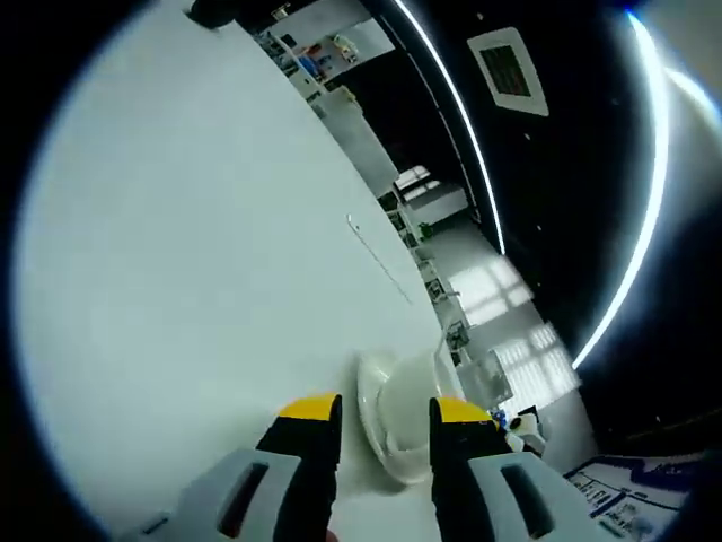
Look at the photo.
Operator: Is the spot at pixel x=384, y=134 further back in the scene than the spot at pixel x=451, y=234?
Robot: Nope.
Operator: Is the spot at pixel x=544, y=353 further back in the scene than the spot at pixel x=510, y=320?
Robot: Nope.
Operator: Is the spot at pixel x=213, y=132 further back in the scene than the spot at pixel x=491, y=175?
Robot: Nope.
Operator: Say how far the spot at pixel x=384, y=134 is from the spot at pixel x=544, y=353. Measure in metres. Just the number.
Robot: 5.63
Operator: Tell me how far into the scene the spot at pixel x=240, y=366 sits, measured from the camera. Measure in metres. Just the number.
Robot: 0.11
